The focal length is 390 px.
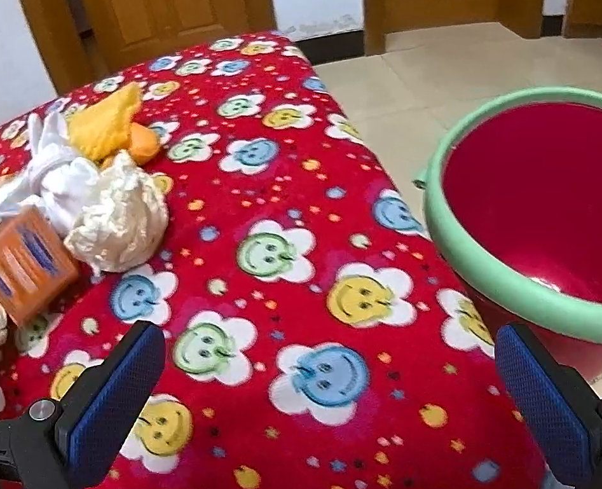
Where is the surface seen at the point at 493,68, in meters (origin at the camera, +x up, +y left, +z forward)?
(0.717, -0.789, 1.359)

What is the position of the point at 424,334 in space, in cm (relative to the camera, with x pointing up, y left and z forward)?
(-3.8, -5.0, 15.4)

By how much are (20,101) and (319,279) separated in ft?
5.87

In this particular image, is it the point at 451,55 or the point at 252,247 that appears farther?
the point at 451,55

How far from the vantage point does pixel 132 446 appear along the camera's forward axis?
0.14 metres

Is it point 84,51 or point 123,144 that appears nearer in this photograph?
point 123,144

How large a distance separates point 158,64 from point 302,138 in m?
0.26

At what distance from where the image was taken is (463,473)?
11.5 cm

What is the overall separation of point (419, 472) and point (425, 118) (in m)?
1.23

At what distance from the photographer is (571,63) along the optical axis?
53.55 inches

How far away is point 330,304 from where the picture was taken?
173 mm

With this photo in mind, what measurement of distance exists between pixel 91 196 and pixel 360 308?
15.8 centimetres

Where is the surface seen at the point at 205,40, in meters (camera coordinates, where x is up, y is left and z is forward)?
(0.905, 0.448, 1.562)

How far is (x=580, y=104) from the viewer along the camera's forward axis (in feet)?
0.90

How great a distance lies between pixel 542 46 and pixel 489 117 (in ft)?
5.81

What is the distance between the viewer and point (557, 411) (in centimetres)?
6.6

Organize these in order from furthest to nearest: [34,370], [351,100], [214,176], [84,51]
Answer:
[84,51]
[351,100]
[214,176]
[34,370]

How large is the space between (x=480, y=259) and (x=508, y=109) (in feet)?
0.60

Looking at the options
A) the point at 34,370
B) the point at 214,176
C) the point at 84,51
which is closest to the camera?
the point at 34,370

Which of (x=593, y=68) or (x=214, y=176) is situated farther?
(x=593, y=68)

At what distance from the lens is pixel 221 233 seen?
0.690ft

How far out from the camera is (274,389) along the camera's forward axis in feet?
0.49

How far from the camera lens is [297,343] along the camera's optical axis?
16.3cm
